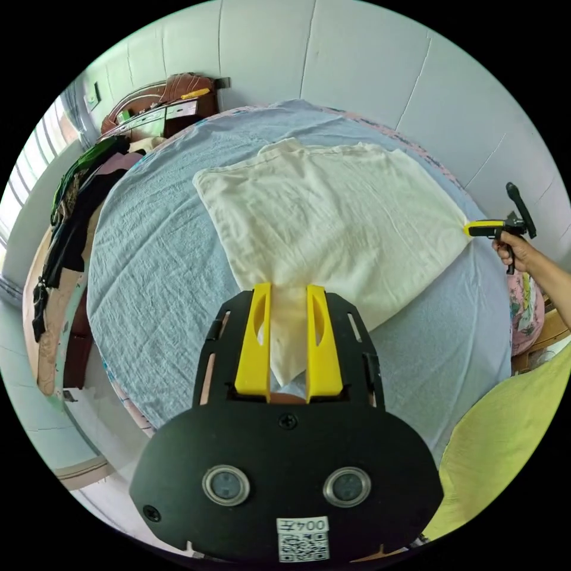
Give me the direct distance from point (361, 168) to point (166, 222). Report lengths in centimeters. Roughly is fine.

50 centimeters

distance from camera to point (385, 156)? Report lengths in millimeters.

412 millimeters

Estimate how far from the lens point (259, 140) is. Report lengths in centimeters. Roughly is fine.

40 centimeters

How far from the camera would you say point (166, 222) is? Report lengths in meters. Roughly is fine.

0.27 meters

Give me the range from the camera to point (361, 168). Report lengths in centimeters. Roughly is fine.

37 centimeters

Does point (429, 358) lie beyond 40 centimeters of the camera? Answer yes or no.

no

